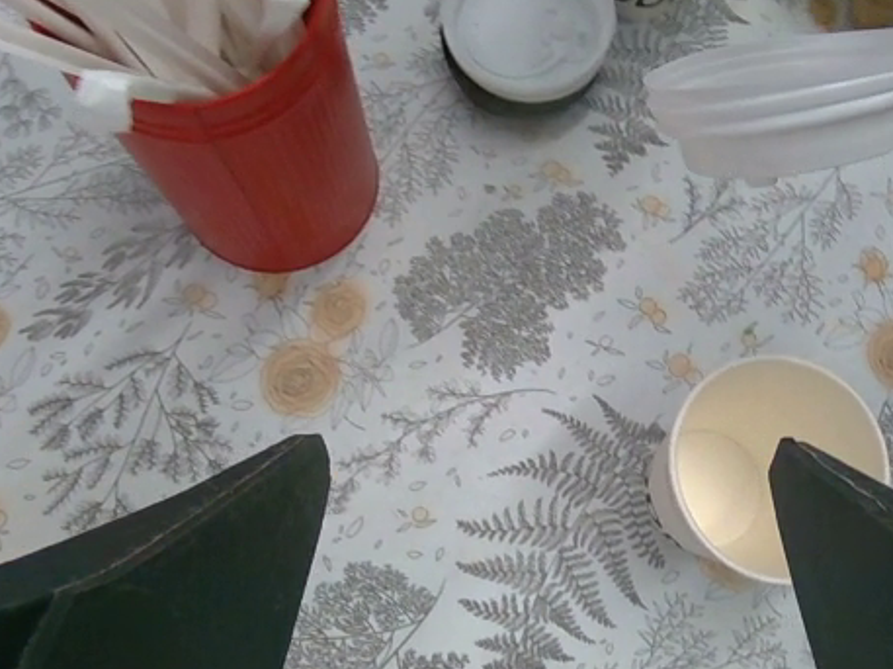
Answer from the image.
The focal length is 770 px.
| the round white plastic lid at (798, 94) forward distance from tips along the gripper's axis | 9.6cm |
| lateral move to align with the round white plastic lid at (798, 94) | Right 6.2cm |
